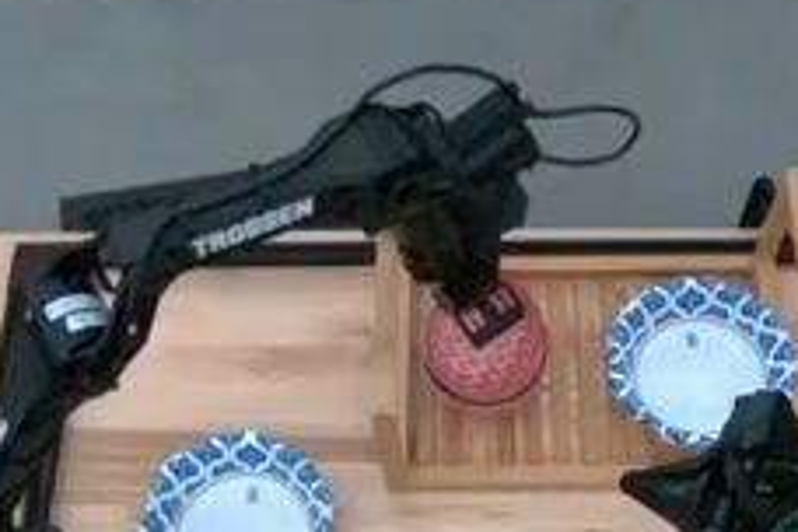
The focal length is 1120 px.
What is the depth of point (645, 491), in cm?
78.0
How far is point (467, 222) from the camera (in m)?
0.909
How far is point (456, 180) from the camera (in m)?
0.825
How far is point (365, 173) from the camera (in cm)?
78.1
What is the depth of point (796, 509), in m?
0.721
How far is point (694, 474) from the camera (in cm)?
78.4
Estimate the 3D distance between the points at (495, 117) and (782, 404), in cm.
30.9
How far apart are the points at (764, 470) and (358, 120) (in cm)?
37.6
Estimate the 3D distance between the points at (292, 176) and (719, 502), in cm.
37.1
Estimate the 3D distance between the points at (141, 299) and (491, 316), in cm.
29.7
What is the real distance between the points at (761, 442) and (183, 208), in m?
0.414
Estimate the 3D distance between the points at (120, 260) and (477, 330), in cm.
30.6
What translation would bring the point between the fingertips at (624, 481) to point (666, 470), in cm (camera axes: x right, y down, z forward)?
2.8, -0.8, -1.4
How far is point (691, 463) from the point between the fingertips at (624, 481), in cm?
5.0
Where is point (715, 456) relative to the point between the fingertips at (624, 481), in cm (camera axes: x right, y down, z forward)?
5.8, -1.9, -3.4
